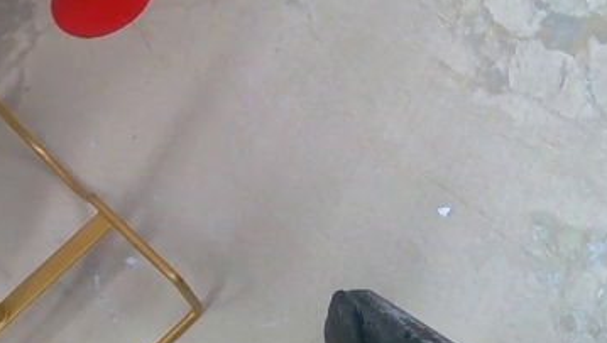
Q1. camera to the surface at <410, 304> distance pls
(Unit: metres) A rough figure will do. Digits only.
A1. 0.36

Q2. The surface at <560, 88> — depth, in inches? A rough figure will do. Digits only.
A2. 16

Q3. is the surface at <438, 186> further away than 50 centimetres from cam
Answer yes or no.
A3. No

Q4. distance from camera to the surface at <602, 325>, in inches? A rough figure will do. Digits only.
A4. 14

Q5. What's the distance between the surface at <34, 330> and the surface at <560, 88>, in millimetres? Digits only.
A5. 305

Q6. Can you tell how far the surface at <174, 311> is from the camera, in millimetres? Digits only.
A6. 370

